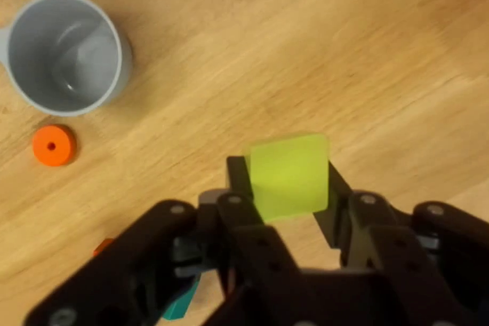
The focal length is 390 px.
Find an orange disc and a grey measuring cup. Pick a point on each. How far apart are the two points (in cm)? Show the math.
Orange disc: pixel (54, 144), depth ≈ 34.9 cm
Grey measuring cup: pixel (61, 49), depth ≈ 33.5 cm
Gap in the image plane ≈ 8.2 cm
Depth gap = 34.9 − 33.5 = 1.4 cm
Distance = √(gap in the image plane² + depth gap²) = √(8.2² + 1.4²) = 8.3 cm
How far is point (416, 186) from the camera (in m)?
0.329
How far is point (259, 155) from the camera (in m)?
0.147
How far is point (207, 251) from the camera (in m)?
0.120
